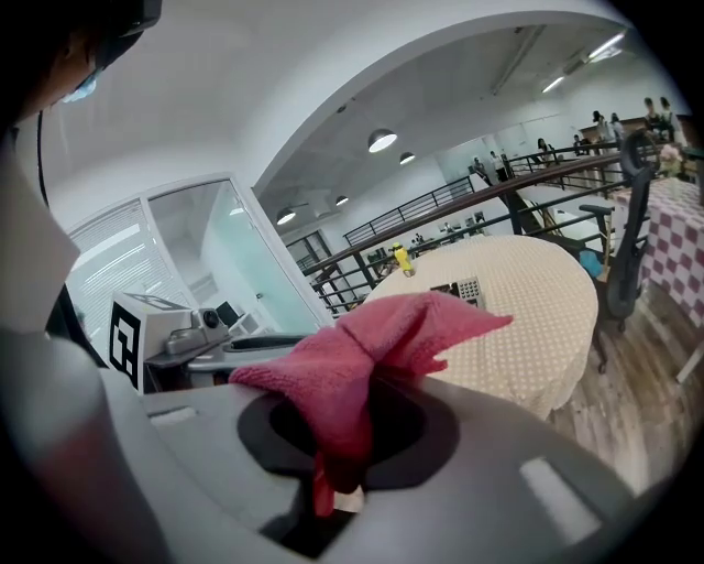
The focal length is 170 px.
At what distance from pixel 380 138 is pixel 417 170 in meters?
4.75

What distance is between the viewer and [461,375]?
37.1 centimetres

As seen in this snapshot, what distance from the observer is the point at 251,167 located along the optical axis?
168.7 centimetres

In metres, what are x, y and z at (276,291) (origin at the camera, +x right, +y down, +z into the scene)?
(-1.105, 0.154, 2.291)

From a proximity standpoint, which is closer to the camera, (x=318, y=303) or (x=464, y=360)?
(x=464, y=360)

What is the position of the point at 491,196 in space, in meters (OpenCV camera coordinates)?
(1.024, -0.622, 0.934)

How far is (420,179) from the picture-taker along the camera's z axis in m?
6.06

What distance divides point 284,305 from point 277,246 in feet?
3.06

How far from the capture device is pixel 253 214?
1.78m

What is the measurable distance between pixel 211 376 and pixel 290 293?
220.6 cm

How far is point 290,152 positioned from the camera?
5.197ft

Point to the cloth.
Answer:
(374,354)

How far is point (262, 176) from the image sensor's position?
172.3cm

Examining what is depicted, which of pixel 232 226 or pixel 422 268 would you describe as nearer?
pixel 422 268

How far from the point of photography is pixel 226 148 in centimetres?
152.5

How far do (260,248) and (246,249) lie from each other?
0.34m

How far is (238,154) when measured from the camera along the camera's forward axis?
1.66 metres

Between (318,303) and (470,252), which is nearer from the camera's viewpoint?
(470,252)
